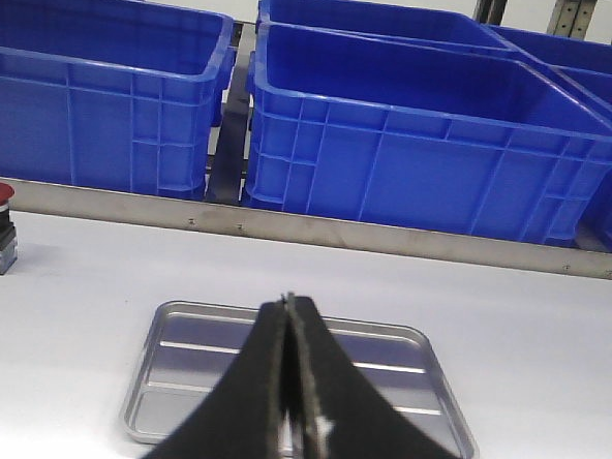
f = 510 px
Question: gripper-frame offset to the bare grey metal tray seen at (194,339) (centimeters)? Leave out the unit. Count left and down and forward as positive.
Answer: +7.2, +18.1, +24.9

